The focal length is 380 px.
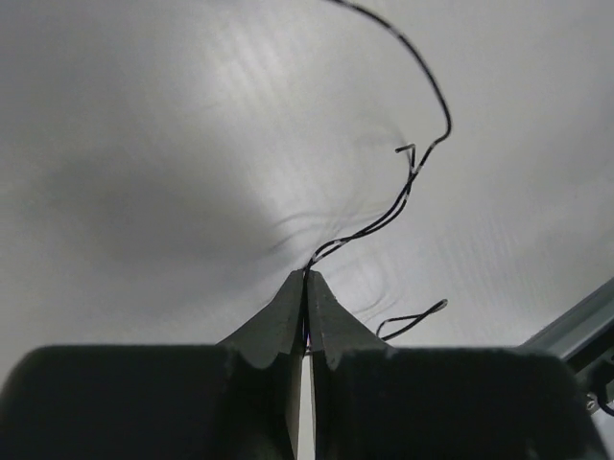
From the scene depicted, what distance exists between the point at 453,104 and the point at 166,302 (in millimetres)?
138

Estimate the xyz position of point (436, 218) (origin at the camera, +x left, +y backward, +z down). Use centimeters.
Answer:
(-6.4, -16.9, -1.0)

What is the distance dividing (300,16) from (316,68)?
16 millimetres

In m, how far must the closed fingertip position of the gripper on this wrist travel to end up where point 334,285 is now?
0.026

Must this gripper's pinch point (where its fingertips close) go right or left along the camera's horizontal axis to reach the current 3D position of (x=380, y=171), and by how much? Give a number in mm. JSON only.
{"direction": "right", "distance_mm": 36}

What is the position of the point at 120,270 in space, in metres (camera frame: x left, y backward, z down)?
(0.063, -0.136, 0.011)

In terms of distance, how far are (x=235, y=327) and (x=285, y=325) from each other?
78 mm

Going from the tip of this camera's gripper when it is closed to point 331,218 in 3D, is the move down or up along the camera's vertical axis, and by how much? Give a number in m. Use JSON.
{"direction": "up", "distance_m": 0.026}

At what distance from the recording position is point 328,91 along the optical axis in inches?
5.11

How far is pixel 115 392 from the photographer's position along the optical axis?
1.19 inches

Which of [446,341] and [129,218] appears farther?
[446,341]

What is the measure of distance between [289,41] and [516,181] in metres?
0.126

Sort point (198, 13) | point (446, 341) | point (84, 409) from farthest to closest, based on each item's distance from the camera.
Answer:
point (446, 341)
point (198, 13)
point (84, 409)

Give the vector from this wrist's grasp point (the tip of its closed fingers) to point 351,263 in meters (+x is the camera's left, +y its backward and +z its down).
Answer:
(-0.026, -0.016, -0.007)

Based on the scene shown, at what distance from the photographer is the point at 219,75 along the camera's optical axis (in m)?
0.118

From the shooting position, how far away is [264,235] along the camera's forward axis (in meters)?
0.147

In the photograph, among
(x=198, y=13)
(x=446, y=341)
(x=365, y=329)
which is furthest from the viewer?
(x=446, y=341)

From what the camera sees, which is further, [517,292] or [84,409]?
[517,292]

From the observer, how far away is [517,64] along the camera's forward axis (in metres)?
0.147

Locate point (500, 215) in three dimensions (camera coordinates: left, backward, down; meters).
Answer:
(-0.101, -0.180, -0.012)

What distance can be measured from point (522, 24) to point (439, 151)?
57mm

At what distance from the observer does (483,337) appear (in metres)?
0.218

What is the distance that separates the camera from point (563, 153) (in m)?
0.176

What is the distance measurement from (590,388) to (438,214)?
227mm

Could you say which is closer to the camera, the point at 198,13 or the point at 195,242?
the point at 198,13

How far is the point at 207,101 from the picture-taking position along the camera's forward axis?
0.120 meters

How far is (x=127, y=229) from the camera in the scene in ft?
0.427
